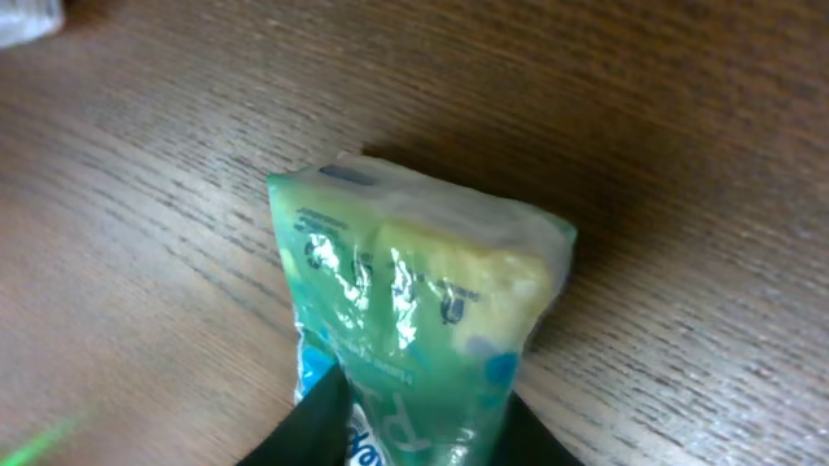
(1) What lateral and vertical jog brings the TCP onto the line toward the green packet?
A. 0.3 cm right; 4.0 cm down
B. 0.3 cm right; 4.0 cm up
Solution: B
